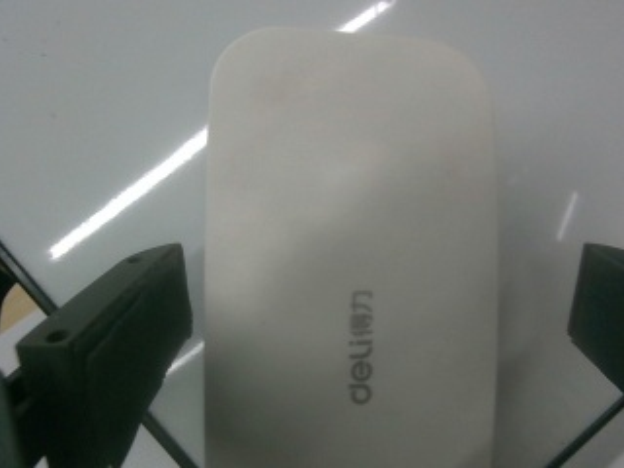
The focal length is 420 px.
distance camera pixel (16, 297)
Reply in plain English. -> From the viewpoint of this photo, pixel (16, 297) is 38.1 centimetres away.
Are the camera and pixel (137, 176) separated by more than 5 centimetres? (yes/no) -> yes
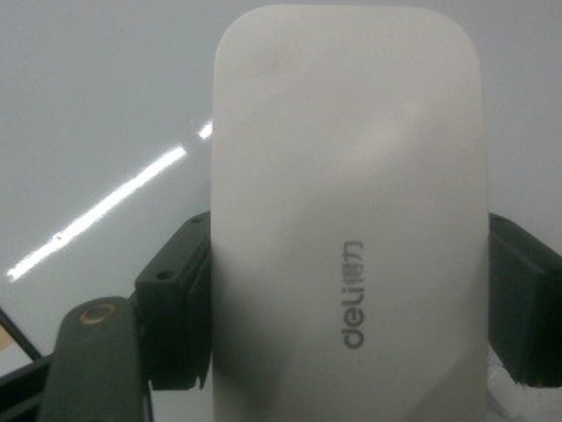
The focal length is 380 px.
distance camera the eraser at pixel (348, 218)
Reply in plain English. -> From the viewpoint of this photo, the eraser at pixel (348, 218) is 8.3 centimetres away.
Are the camera and pixel (339, 120) separated by more than 20 centimetres? (yes/no) -> no
